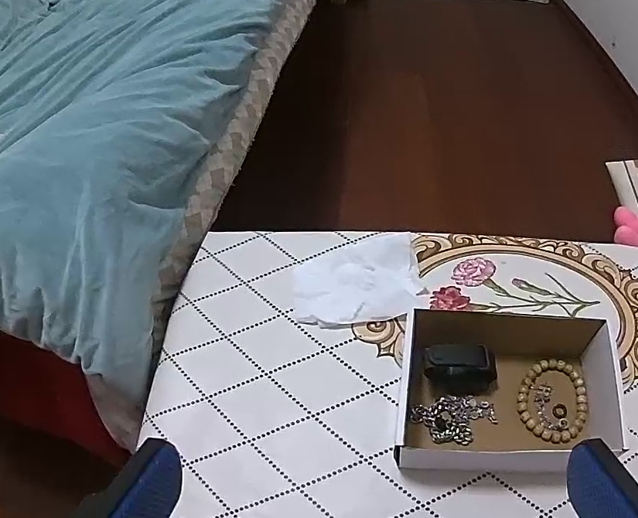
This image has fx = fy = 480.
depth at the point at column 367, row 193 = 1.2 metres
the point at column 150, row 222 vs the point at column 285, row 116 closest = the point at column 150, row 222
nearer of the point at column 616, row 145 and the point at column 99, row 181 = the point at column 99, row 181
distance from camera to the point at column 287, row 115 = 1.5 metres
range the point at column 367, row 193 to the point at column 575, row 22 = 1.5 metres
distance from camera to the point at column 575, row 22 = 1.7 metres
